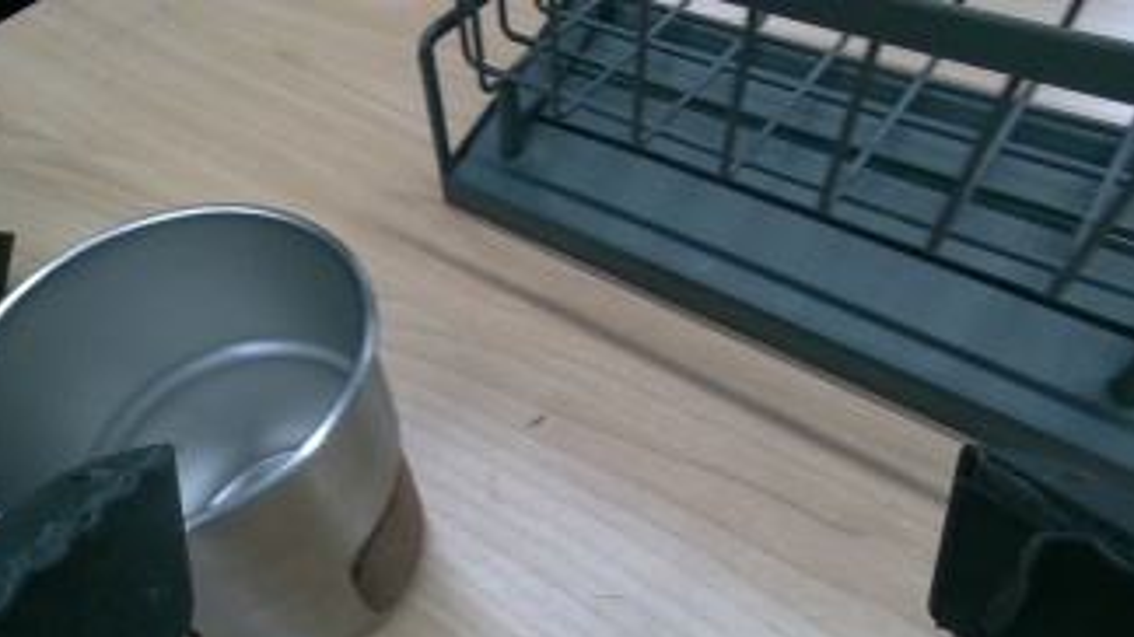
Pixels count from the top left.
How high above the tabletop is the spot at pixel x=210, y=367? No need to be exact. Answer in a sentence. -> It's 0.04 m up.
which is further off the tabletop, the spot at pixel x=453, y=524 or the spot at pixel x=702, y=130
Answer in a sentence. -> The spot at pixel x=702, y=130 is higher.
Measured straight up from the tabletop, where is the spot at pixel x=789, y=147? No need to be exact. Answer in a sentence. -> It's 0.03 m up.
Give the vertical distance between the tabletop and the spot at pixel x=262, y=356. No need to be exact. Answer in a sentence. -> It's 0.04 m up.
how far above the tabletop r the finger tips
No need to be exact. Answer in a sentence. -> The tips are 0.08 m up.
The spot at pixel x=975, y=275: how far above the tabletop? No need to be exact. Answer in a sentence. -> It's 0.02 m up.
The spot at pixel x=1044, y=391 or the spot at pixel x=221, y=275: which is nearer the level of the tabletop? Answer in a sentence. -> The spot at pixel x=1044, y=391 is lower.
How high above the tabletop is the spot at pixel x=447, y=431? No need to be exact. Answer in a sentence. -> Its height is 0.00 m.
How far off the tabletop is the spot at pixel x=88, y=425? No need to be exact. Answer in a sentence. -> Its height is 0.05 m.
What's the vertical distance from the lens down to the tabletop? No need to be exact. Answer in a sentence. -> It's 0.18 m up.
